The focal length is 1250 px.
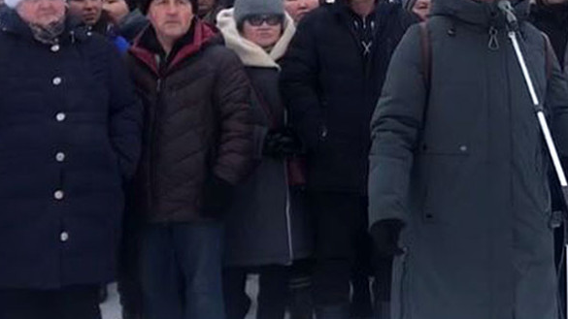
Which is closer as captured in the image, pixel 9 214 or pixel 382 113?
pixel 382 113

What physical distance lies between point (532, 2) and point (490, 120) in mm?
2170

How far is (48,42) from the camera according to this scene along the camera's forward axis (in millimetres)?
5286

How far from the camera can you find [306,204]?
235 inches

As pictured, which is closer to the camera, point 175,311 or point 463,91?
point 463,91

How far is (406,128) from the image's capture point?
377 centimetres

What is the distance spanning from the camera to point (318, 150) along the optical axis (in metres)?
5.80

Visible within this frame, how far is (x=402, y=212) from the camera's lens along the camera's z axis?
144 inches

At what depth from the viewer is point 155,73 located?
5621 millimetres

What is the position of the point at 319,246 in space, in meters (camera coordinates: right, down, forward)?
(0.17, 0.41, 5.91)

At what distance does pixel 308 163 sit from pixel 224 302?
2.69ft

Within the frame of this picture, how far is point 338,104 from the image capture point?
5.77 meters

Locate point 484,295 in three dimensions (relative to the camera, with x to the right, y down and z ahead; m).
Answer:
(0.61, 0.41, 3.77)

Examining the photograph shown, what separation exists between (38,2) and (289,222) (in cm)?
154

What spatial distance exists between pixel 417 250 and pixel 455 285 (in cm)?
16

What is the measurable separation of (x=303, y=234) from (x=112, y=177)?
1063mm

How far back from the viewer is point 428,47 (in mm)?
3842

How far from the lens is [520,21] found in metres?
3.85

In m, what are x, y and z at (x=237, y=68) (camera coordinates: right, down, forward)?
(-0.21, -0.41, 5.58)

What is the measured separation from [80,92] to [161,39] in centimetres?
55

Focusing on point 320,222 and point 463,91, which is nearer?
point 463,91
